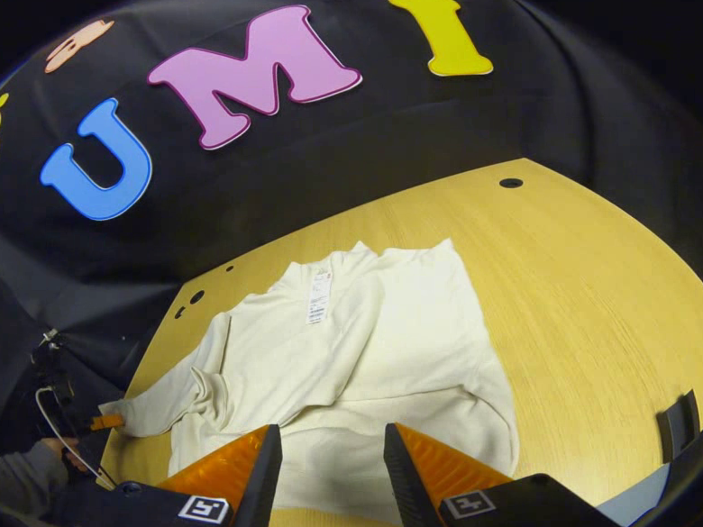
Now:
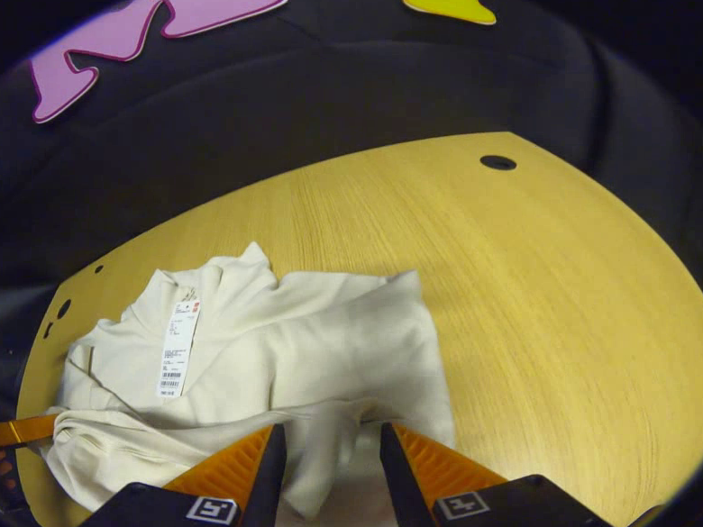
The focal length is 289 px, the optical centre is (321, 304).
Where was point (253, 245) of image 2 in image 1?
[359, 242]
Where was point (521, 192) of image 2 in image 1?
[523, 200]
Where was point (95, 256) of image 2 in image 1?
[226, 259]
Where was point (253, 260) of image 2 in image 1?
[361, 250]
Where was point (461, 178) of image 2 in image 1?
[489, 198]
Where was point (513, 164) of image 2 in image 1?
[521, 183]
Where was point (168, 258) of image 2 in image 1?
[296, 256]
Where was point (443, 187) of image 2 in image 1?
[474, 204]
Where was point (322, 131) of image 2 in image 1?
[395, 172]
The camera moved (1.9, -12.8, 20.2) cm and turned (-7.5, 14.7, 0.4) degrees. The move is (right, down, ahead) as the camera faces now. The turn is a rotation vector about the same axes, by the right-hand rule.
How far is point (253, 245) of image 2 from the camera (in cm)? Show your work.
In image 1: (359, 242)
Lens distortion: too large to triangulate
Depth by eye ≈ 31.9 cm
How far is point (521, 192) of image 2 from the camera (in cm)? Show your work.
In image 1: (523, 200)
Lens distortion: too large to triangulate
Depth by eye ≈ 27.4 cm
